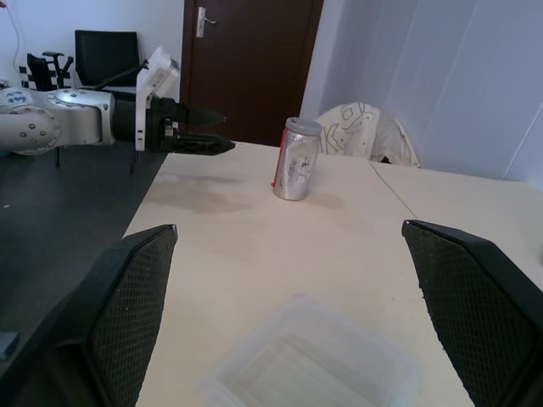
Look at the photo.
Input: Between the spot at pixel (479, 380) and the spot at pixel (180, 214), which is nearer the lens?
Output: the spot at pixel (479, 380)
